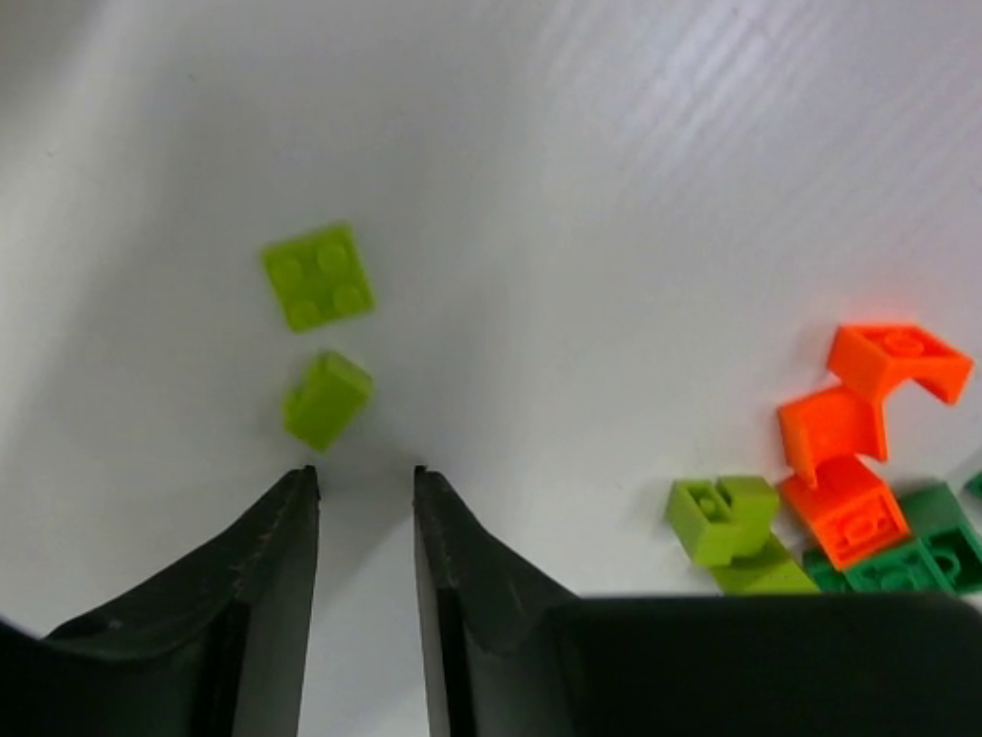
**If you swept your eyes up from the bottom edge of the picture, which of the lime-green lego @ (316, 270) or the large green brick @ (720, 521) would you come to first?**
The large green brick.

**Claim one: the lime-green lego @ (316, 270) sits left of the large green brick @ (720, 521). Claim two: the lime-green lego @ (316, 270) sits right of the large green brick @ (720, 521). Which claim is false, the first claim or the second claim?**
The second claim.

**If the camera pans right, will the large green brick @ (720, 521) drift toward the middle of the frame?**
Yes.

